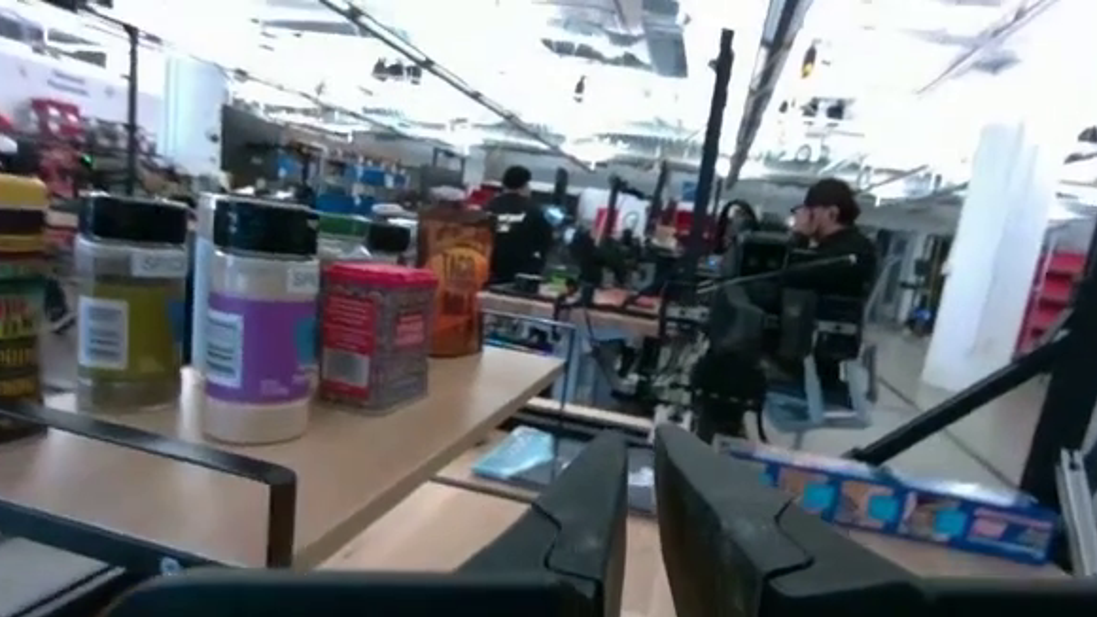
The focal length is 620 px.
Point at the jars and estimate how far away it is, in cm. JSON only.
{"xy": [261, 313], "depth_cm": 28.3}
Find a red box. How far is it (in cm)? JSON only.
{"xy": [373, 330], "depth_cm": 34.6}
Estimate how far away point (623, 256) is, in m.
2.664
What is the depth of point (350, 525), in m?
0.241
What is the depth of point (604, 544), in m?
0.065
